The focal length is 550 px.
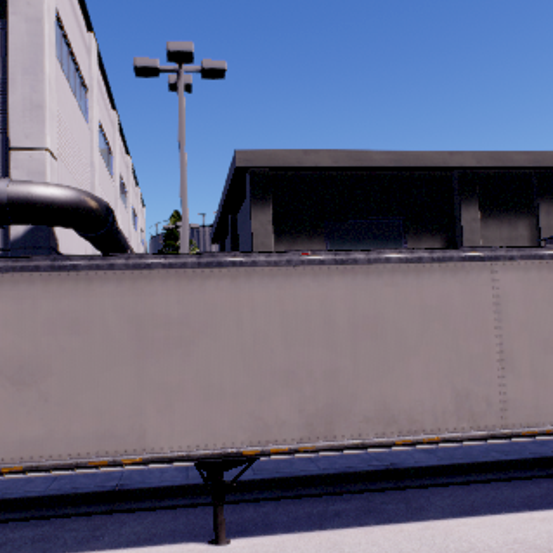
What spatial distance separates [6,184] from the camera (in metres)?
12.5

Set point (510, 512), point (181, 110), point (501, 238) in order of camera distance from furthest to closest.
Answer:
point (501, 238), point (181, 110), point (510, 512)

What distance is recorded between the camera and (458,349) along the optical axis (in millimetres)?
8231

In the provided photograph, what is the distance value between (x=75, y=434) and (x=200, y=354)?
1.94m

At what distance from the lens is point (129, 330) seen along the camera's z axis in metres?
7.46

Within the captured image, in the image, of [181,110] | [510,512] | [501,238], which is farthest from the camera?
[501,238]

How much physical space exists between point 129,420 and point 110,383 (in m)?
0.55

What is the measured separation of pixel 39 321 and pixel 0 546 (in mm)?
3390

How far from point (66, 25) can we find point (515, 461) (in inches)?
706

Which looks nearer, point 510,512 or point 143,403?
point 143,403

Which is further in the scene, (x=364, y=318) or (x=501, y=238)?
(x=501, y=238)

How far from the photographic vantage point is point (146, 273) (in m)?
7.58

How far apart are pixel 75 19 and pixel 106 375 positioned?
16.9 m

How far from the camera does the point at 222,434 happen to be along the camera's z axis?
24.7ft

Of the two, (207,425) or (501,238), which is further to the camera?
(501,238)

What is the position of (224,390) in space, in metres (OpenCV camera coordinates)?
(-0.73, 1.60, 7.60)

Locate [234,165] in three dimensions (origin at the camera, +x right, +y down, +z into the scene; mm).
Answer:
(-1907, -4876, 24838)

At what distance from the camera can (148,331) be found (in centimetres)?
750

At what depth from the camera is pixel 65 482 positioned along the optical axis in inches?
395

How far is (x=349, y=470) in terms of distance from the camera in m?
10.2

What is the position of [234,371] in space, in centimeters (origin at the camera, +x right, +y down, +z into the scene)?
(-59, 134, 765)

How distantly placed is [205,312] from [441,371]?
3.54m

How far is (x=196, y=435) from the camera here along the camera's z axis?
294 inches
